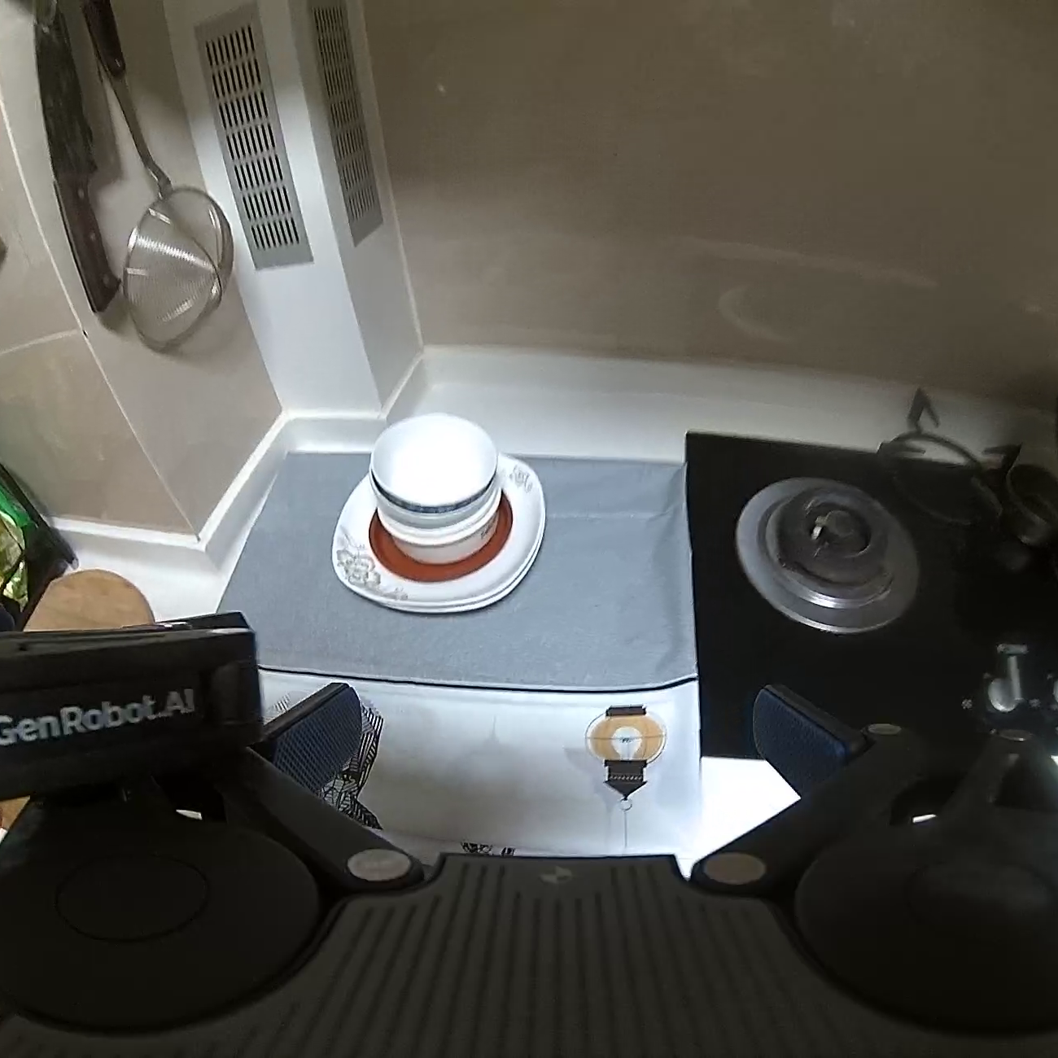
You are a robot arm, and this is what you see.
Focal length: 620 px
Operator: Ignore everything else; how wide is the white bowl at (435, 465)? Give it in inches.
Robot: Looks like 4.7 inches.
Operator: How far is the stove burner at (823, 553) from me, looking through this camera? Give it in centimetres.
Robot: About 55.3 centimetres from the camera.
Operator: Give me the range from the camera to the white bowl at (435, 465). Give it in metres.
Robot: The depth is 0.560 metres.
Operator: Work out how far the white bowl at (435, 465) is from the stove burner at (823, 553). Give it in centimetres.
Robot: About 37.9 centimetres.
